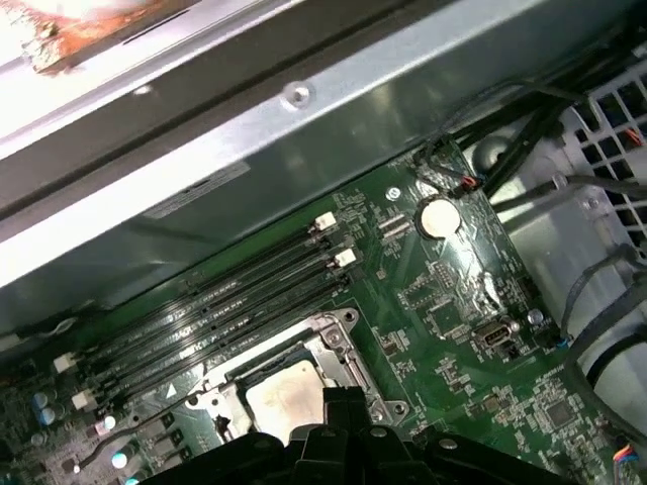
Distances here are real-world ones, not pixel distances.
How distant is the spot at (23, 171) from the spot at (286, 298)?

15.6 cm

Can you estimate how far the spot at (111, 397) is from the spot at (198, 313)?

6.2 cm

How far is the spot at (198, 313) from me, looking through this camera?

21.2 cm

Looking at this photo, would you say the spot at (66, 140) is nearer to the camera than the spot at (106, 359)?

yes

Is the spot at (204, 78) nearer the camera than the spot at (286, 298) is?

yes

